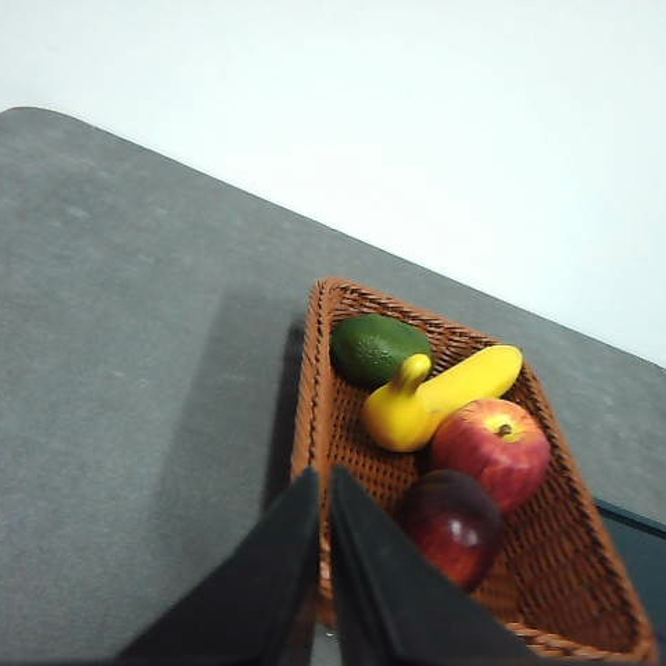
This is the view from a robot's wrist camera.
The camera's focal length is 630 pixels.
**Distance from the end of the fingers to the red apple, please. Round it. Reply in plain English.**
About 27 centimeters from the red apple.

**Robot, how far forward along the approach axis is the dark maroon plum from your fingertips? Round it. Reply in plain English.**
Looks like 16 centimeters.

**How far away does the wicker basket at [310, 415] sit from the point where this was shot? Round it. Reply in plain English.**
Around 34 centimeters.

**What lateral and vertical jog brings the TCP onto the line toward the dark maroon plum? Round it. Reply in plain English.**
You'd go 6 centimeters to the right and 13 centimeters down.

